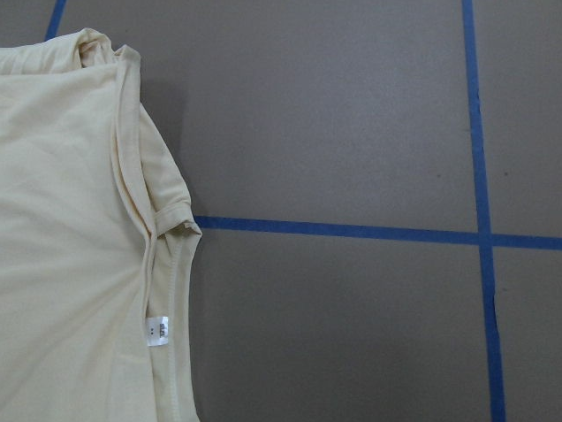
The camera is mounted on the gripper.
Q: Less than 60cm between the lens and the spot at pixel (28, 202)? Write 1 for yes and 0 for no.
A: 1
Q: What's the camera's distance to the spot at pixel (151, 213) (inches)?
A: About 12.8in.
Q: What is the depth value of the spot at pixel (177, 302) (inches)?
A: About 12.3in.
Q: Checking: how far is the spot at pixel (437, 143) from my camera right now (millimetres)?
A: About 346mm.
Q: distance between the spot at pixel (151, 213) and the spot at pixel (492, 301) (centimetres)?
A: About 27.0cm.
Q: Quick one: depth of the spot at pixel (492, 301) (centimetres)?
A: About 30.5cm.
